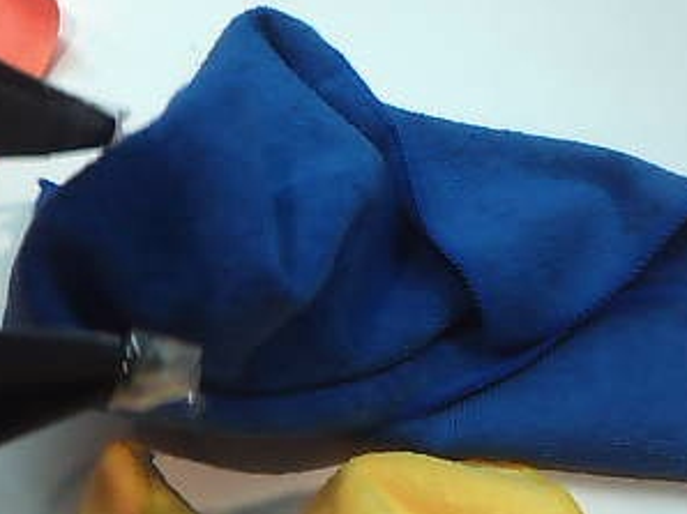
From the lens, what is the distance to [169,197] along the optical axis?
28.9cm

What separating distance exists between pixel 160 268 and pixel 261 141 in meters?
0.05

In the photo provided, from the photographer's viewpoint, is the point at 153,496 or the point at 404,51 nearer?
the point at 153,496

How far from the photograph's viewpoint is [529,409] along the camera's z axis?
342 mm

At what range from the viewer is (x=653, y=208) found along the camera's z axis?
0.36 metres

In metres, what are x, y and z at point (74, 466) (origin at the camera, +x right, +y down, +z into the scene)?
(-0.091, 0.071, 0.353)

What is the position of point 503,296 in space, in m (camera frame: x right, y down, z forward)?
(0.053, 0.013, 0.349)

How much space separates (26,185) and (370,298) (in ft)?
0.53

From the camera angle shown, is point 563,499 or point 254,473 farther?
point 254,473

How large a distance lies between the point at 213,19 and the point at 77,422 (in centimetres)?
18.8

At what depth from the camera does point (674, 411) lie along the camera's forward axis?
1.099 feet

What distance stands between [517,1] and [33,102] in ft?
0.82

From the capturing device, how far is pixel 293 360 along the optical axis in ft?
1.06

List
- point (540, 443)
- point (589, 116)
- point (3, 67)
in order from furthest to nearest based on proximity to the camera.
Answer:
point (589, 116), point (540, 443), point (3, 67)

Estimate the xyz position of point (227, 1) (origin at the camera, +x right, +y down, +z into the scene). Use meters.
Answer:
(-0.051, -0.112, 0.456)

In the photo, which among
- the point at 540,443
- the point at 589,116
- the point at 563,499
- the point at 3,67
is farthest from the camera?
the point at 589,116

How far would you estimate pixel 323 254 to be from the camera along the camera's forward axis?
12.19 inches

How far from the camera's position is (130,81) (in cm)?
43.7

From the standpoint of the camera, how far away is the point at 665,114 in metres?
0.41

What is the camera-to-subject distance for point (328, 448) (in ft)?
1.15

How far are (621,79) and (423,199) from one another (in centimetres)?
10.6

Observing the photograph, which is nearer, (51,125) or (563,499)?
(51,125)

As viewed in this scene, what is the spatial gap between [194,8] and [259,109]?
0.453ft
